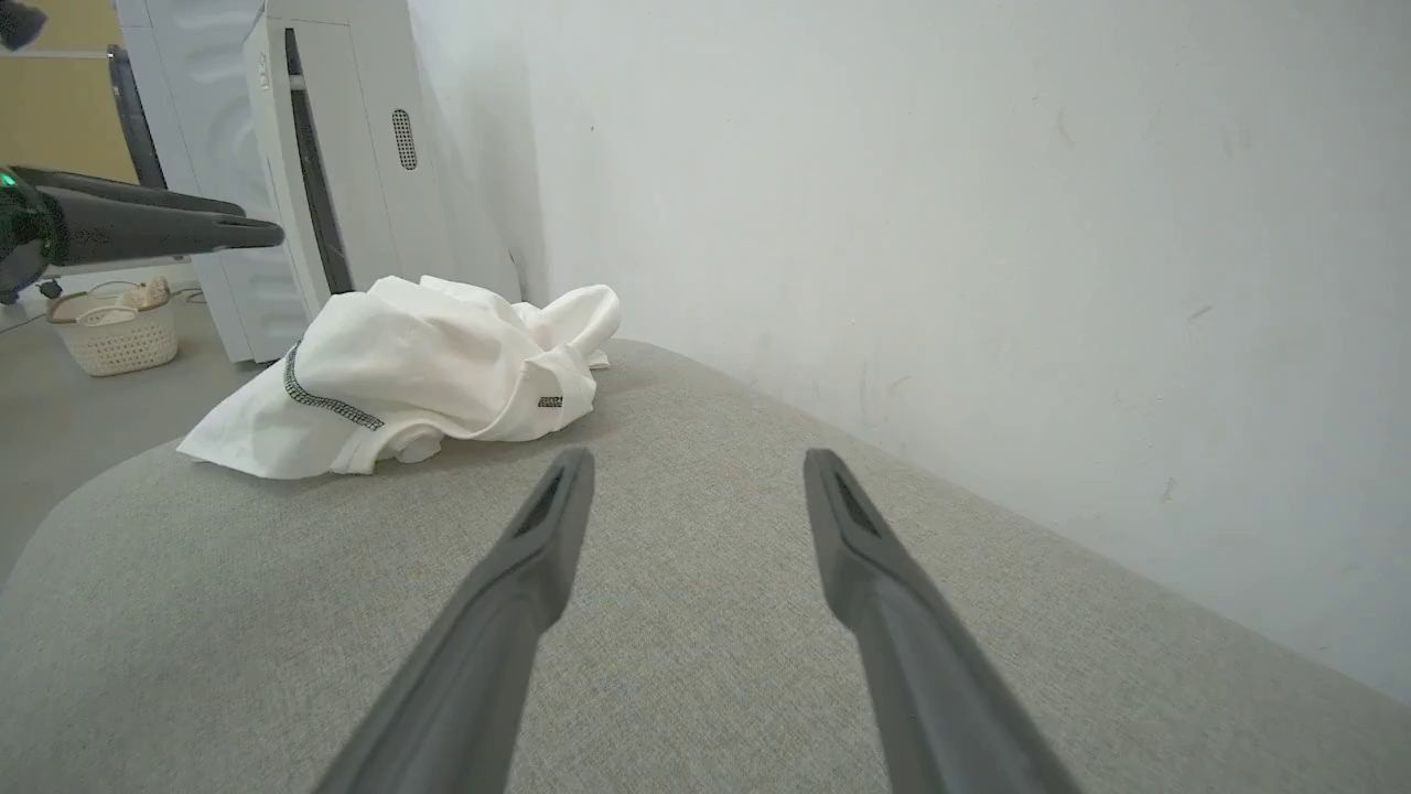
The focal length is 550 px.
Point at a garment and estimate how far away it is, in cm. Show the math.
Location: (423, 362)
Opposite edges: (379, 280), (416, 460)
Apparent span = √((416 - 379)² + (460 - 280)²) = 184 px
Real span ≈ 11.5 cm
Depth = focal length · real span / apparent span = 550 · 11.5 / 184 = 34.4 cm
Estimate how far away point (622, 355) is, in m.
0.549
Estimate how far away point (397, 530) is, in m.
0.281
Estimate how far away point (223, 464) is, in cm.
33.0
